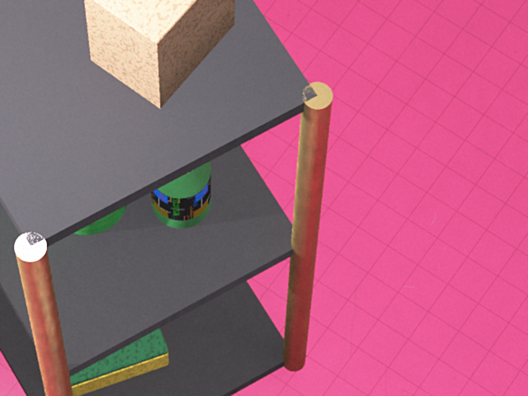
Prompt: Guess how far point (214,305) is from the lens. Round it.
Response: 1.9 m.

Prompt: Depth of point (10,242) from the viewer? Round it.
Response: 1.7 m.

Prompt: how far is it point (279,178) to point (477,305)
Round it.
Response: 0.2 m.

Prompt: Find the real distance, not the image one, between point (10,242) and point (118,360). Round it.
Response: 0.2 m.

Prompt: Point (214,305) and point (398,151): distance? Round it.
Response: 0.2 m.

